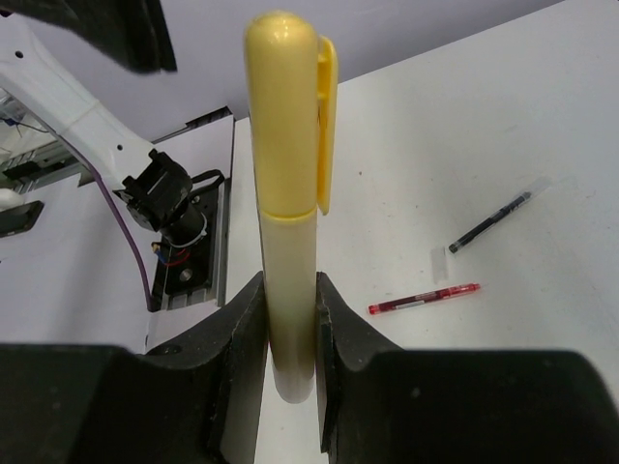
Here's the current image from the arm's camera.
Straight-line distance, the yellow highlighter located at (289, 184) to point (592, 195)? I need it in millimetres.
455 millimeters
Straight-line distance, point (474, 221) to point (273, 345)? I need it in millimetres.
383 millimeters
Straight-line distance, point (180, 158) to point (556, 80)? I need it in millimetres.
636 millimeters
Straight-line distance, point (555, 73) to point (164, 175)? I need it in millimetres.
559 millimeters
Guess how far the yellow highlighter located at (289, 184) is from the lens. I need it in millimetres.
81 millimeters
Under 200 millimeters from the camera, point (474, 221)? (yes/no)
No
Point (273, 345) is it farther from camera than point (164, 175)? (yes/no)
No
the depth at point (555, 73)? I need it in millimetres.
535 millimeters
